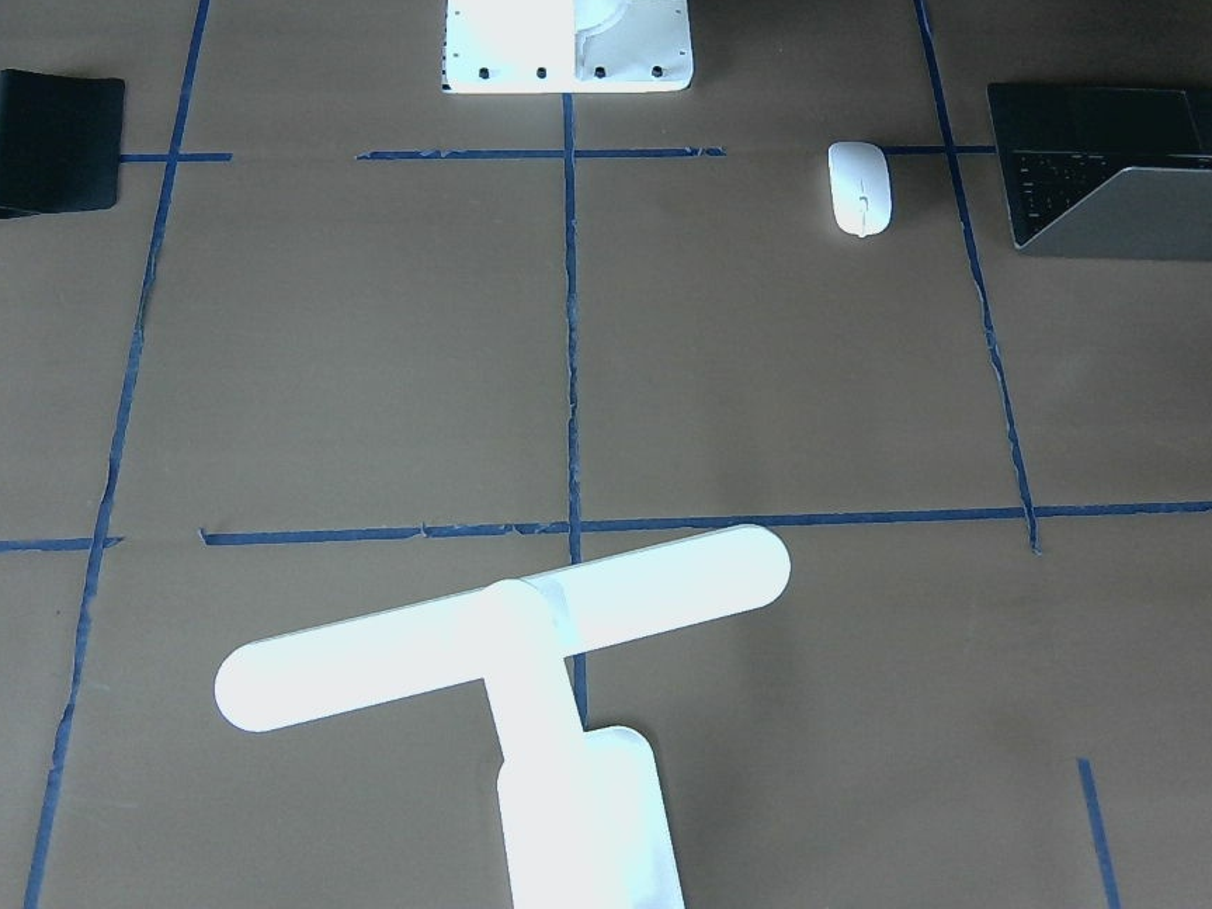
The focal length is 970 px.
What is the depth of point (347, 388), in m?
0.880
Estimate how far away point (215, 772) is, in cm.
74.6
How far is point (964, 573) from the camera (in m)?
0.835
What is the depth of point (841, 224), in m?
0.964
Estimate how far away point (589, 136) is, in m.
1.011
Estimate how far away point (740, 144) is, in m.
1.013
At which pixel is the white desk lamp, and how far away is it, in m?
(583, 816), 0.420 m
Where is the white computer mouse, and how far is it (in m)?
(858, 172), 0.974 m
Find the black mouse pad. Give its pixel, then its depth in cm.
(54, 142), 96.9 cm
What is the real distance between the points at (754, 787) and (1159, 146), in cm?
78.0
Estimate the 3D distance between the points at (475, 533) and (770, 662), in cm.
27.0
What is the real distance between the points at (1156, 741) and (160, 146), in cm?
106.3
